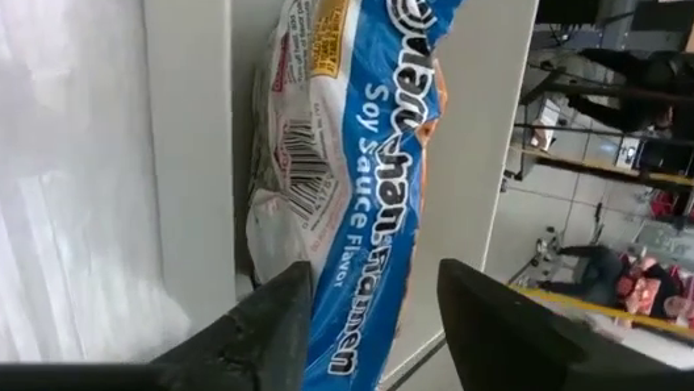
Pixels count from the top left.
Now determine: pixel 209,184 or pixel 460,58, which is farther from the camera?
Pixel 460,58.
What is the distance between pixel 62,45 and pixel 32,4, measured point to point? [mm] No need to be exact.
12 mm.
closer one? pixel 200,215 / pixel 515,26
Pixel 200,215.
Please tell me the depth of pixel 426,36 as seen from the camera. [mm] No need to be exact.
108 mm.
How far is pixel 200,215 to pixel 209,184? [mm] No need to be exact.
14 mm.
Distance of pixel 62,45 from the lens? [mm] No need to be exact.
121 mm.
how far away is pixel 515,26 from pixel 426,36
[mm] No need to be exact.
92 mm.
